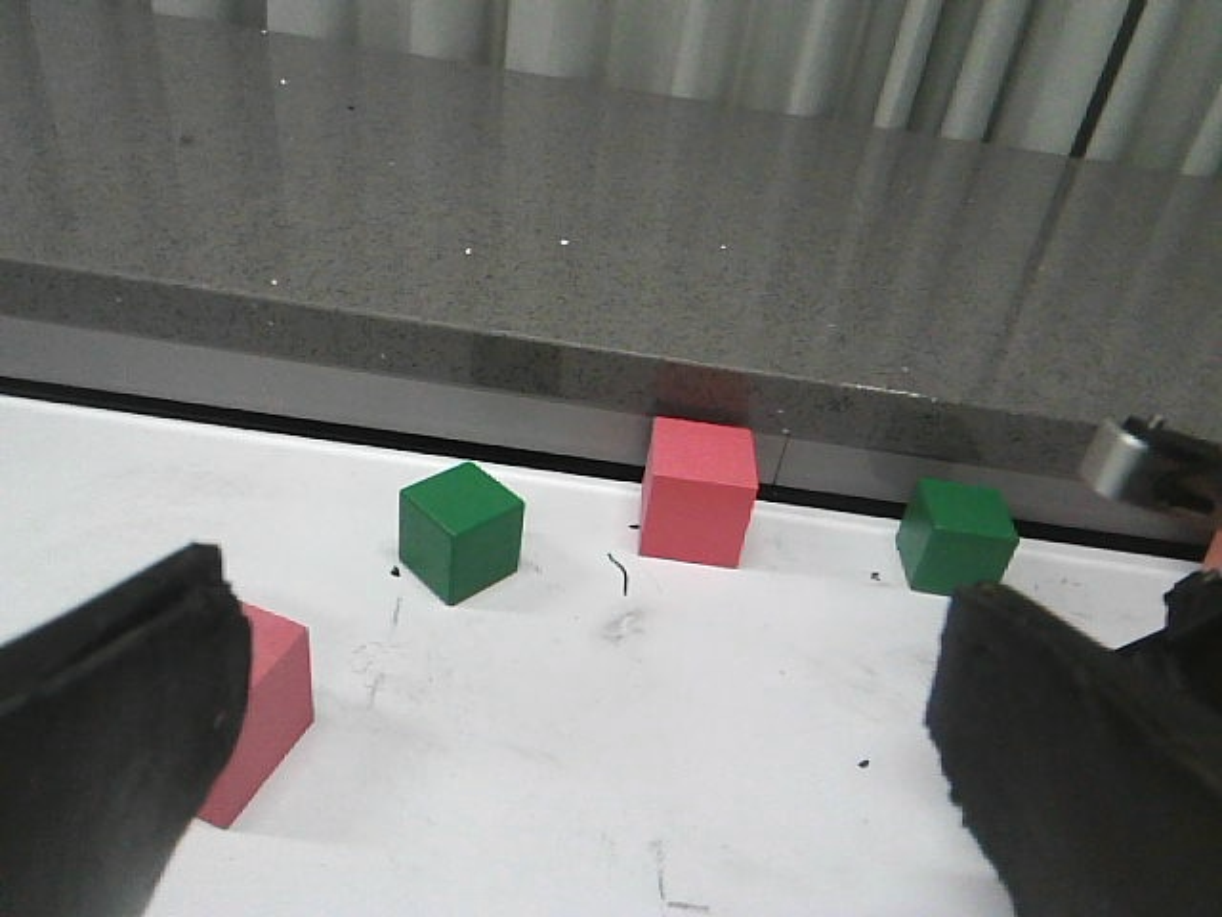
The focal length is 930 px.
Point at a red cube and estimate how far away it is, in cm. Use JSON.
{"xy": [701, 478], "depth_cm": 51.1}
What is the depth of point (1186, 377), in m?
0.624
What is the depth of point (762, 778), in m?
0.426
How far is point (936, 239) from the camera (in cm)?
78.8
